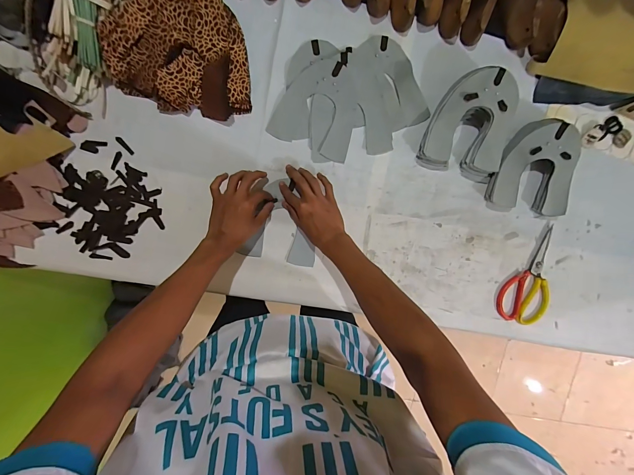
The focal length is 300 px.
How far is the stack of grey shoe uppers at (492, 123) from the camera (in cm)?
54.5
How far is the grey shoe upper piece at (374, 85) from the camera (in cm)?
55.8
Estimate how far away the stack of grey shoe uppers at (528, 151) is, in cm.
57.2
